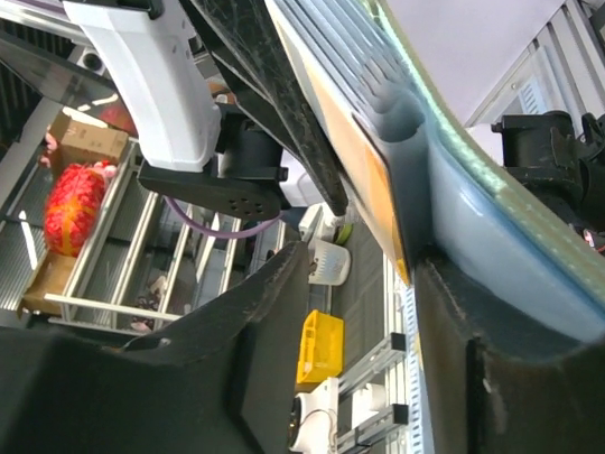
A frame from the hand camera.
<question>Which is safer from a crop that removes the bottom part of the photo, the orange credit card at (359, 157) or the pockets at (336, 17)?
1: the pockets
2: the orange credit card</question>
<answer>1: the pockets</answer>
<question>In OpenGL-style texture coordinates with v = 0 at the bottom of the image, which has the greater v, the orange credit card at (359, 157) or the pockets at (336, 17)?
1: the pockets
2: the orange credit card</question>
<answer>1: the pockets</answer>
